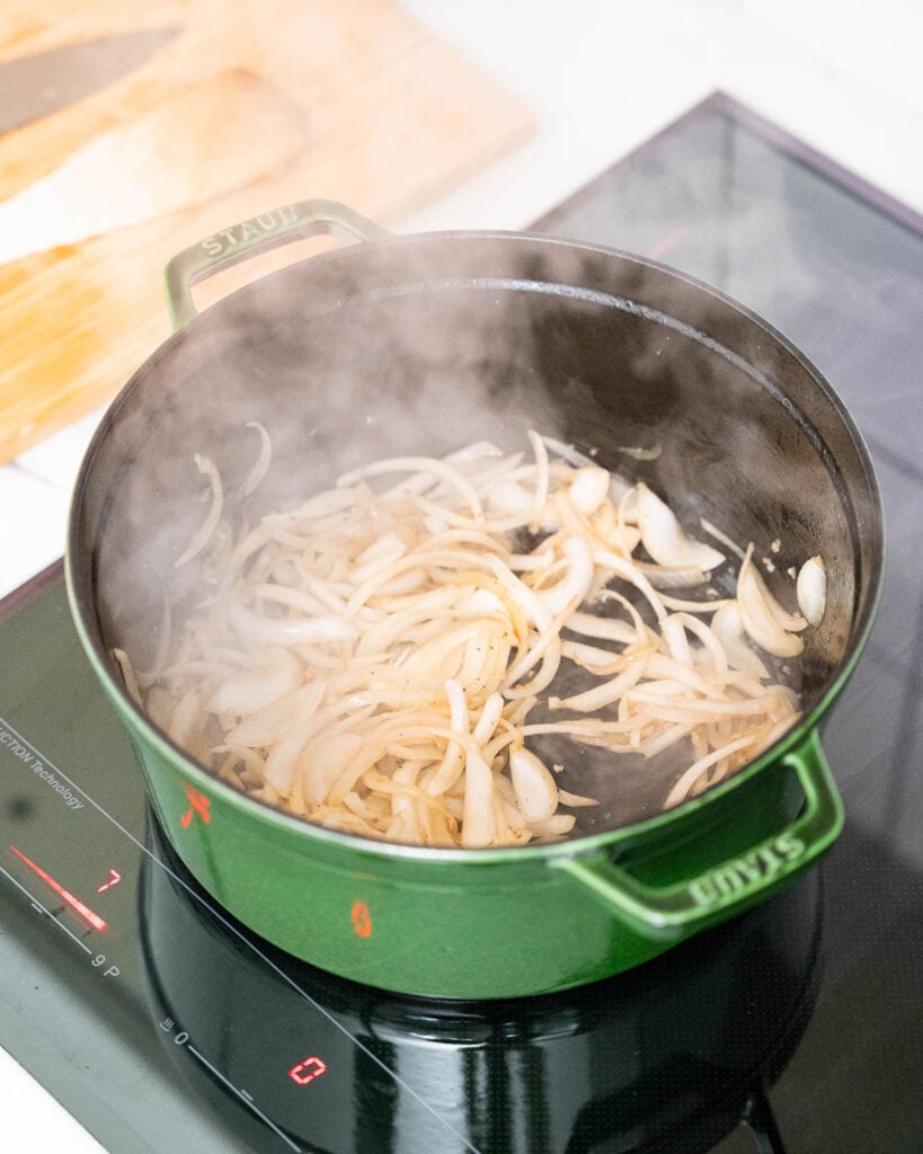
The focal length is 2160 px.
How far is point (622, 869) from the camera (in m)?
0.548
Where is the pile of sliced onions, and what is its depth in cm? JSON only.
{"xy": [464, 647], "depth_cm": 71.2}
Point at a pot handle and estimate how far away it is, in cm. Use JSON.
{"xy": [722, 875], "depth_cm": 53.7}
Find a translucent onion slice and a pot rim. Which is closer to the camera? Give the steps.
Translucent onion slice: pixel (765, 614), depth: about 71.3 cm
Pot rim: pixel (475, 853), depth: about 53.5 cm
Depths: 53.5 < 71.3
Closer: pot rim
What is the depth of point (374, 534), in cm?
75.1
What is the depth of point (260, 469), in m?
0.740
